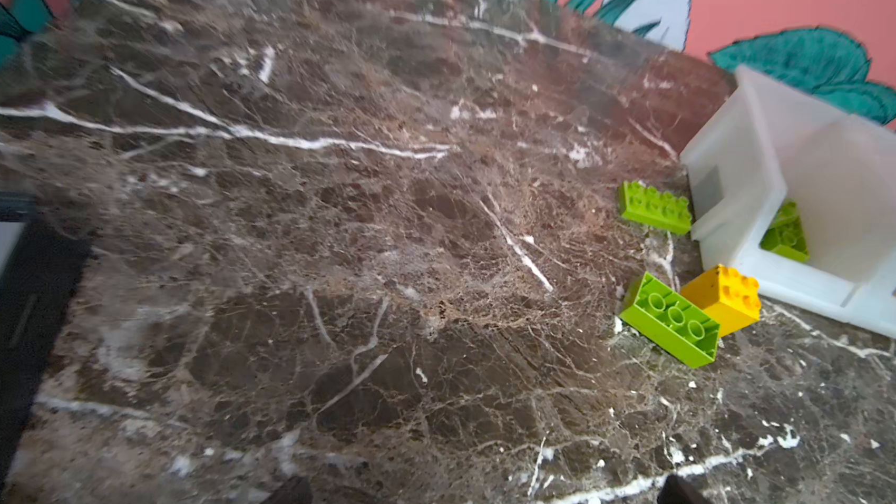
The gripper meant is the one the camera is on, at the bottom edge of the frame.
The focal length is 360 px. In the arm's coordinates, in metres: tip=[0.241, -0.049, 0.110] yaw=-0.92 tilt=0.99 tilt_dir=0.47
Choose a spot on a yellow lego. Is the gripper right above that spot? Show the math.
Yellow lego: at (721, 291)
Spot straight below the gripper: (424, 499)
Offset right in the picture ≈ 0.191 m
Offset up in the picture ≈ 0.115 m
Picture right, in the arm's axes = (cos(yaw), sin(yaw)) = (cos(-0.92), sin(-0.92)) = (0.606, -0.796)
Picture up, in the arm's axes = (-sin(yaw), cos(yaw)) = (0.796, 0.606)
Move = offset right * picture right + offset up * picture up = 0.191 * (0.606, -0.796) + 0.115 * (0.796, 0.606) = (0.207, -0.082) m
Goal = tip + move = (0.241, -0.049) + (0.207, -0.082) = (0.448, -0.131) m
Length of the move = sqrt(0.207^2 + (-0.082)^2) = 0.223 m
Lined up (within 0.02 m)? 0.223 >= 0.02, so no
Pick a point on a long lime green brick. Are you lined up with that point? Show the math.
Long lime green brick: at (665, 317)
Spot straight below the gripper: (424, 499)
Offset right in the picture ≈ 0.158 m
Offset up in the picture ≈ 0.101 m
Picture right, in the arm's axes = (cos(yaw), sin(yaw)) = (cos(-0.92), sin(-0.92)) = (0.606, -0.796)
Picture up, in the arm's axes = (-sin(yaw), cos(yaw)) = (0.796, 0.606)
Move = offset right * picture right + offset up * picture up = 0.158 * (0.606, -0.796) + 0.101 * (0.796, 0.606) = (0.176, -0.065) m
Goal = tip + move = (0.241, -0.049) + (0.176, -0.065) = (0.417, -0.114) m
Length of the move = sqrt(0.176^2 + (-0.065)^2) = 0.188 m
Lined up (within 0.02 m)? 0.188 >= 0.02, so no
